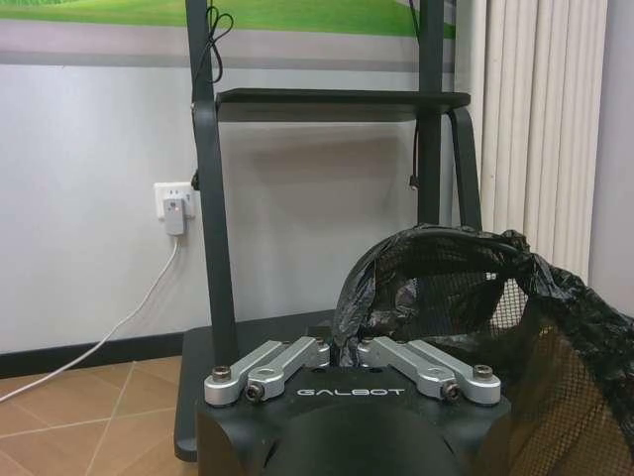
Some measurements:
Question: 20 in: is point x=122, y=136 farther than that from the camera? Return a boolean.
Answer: true

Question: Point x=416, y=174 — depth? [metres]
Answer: It's about 0.963 m away.

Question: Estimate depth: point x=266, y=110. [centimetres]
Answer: I'd say 74.2 cm.

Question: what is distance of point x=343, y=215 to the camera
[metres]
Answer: 1.037 m or so.

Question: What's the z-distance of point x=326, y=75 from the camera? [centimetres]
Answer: About 95.9 cm from the camera.

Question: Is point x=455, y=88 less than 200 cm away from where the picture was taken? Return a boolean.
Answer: true

